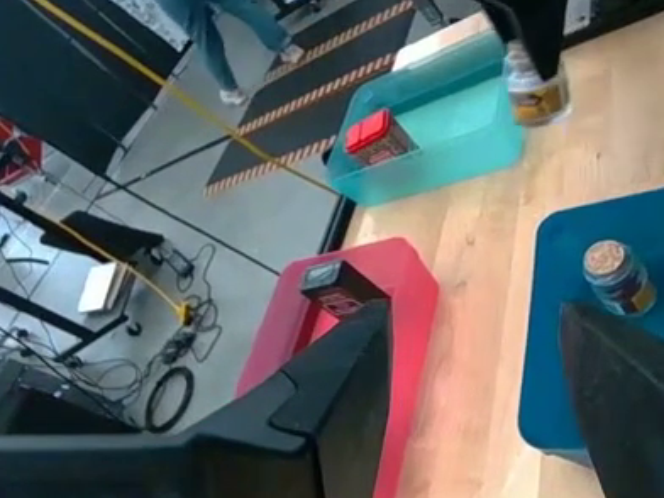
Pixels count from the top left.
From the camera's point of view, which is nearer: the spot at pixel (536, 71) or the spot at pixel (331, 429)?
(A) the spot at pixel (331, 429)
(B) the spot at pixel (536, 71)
(A) the spot at pixel (331, 429)

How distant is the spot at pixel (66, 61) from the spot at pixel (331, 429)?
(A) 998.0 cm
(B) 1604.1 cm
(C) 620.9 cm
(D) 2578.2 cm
(C) 620.9 cm

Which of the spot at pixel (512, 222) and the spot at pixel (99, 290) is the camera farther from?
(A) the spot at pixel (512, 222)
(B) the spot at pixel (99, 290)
(B) the spot at pixel (99, 290)

